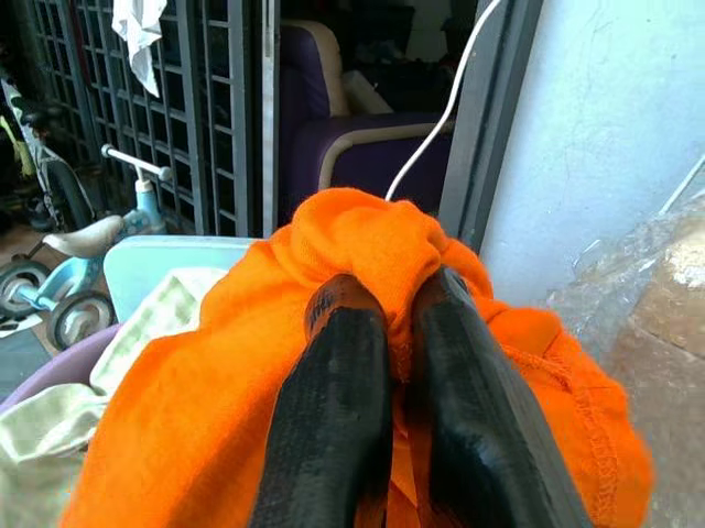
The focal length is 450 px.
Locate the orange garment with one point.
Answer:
(197, 407)

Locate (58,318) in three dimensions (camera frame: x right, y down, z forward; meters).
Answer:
(-0.747, 0.156, 1.141)

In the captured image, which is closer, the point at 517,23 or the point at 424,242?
the point at 424,242

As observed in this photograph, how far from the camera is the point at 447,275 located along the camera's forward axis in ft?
0.257

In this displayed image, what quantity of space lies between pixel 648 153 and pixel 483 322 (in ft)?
2.368

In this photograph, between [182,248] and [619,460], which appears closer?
[619,460]

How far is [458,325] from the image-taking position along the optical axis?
0.066 meters

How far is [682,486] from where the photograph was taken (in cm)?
20.1

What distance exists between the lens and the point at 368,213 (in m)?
0.104

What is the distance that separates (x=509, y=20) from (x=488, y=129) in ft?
0.530

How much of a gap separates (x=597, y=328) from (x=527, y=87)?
599mm

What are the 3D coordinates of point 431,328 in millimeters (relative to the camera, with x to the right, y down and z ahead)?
(12, 11, 67)

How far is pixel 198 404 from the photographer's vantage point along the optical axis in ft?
0.316

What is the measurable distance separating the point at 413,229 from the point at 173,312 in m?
0.426

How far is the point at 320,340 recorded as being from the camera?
6.6cm

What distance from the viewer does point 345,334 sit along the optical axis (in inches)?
2.56

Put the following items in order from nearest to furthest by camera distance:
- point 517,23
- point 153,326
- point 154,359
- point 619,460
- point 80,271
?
point 619,460 < point 154,359 < point 153,326 < point 517,23 < point 80,271

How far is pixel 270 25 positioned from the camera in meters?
1.219
